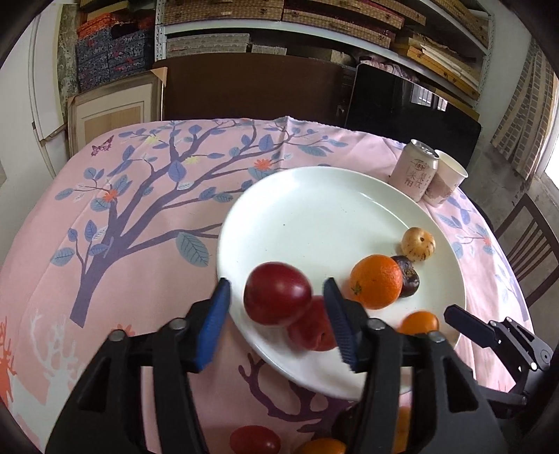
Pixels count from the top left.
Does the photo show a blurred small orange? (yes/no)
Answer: yes
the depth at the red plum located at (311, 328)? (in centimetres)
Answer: 11.9
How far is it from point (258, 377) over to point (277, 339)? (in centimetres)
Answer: 3.5
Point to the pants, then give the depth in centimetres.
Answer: no pants in view
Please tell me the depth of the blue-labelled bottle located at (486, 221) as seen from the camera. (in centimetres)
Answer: can't see any blue-labelled bottle
